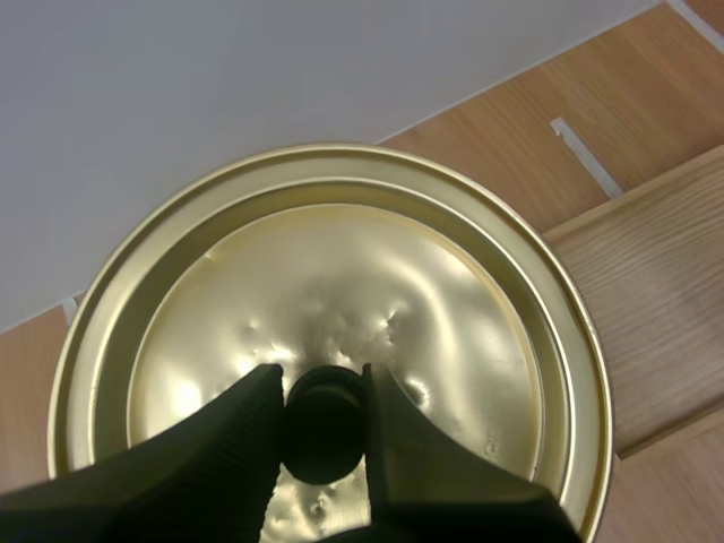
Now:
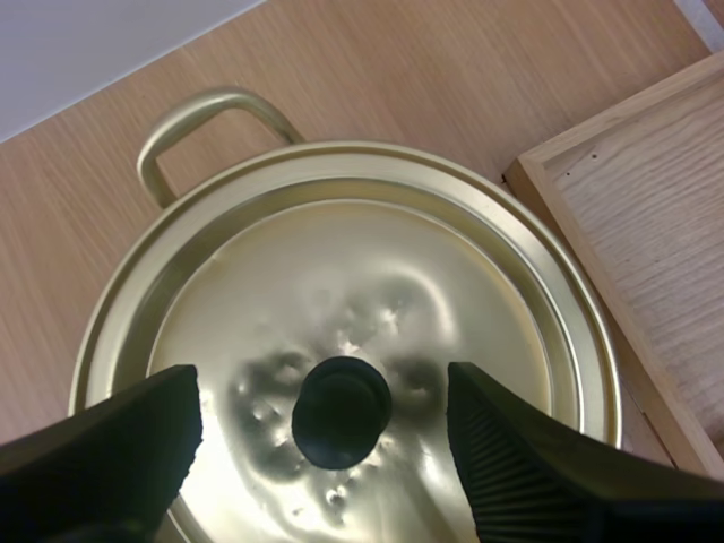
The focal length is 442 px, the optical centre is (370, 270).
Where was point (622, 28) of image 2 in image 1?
[554, 184]
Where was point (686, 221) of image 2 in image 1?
[596, 304]
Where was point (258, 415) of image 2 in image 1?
hidden
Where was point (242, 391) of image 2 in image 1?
hidden
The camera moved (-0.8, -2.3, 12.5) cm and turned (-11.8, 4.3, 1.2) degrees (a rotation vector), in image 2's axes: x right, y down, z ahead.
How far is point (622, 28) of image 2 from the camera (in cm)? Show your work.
Match in image 1: (554, 184)
Lens distortion: small
Corrected for the turn = (554, 184) rotated by (11.8, -4.3, -1.2) degrees = (524, 84)
Shift in x = 524 - 622 = -98 px
Pixels from centre = 524 - 370 = 154 px
Depth = (focal length * move right - pixels from centre * move ahead) / shift = (442 * (-0.8) - 154 * 12.5) / (-98) = (-353.6 - 1925) / (-98) = -2278.6 / (-98) = 23.3 cm
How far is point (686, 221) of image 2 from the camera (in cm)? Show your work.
Match in image 1: (596, 304)
Lens distortion: small
Corrected for the turn = (596, 304) rotated by (11.8, -4.3, -1.2) degrees = (557, 209)
Shift in x = 557 - 686 = -129 px
Pixels from centre = 557 - 370 = 187 px
Depth = (focal length * move right - pixels from centre * move ahead) / shift = (442 * (-0.8) - 187 * 12.5) / (-129) = (-353.6 - 2337.5) / (-129) = -2691.1 / (-129) = 20.9 cm
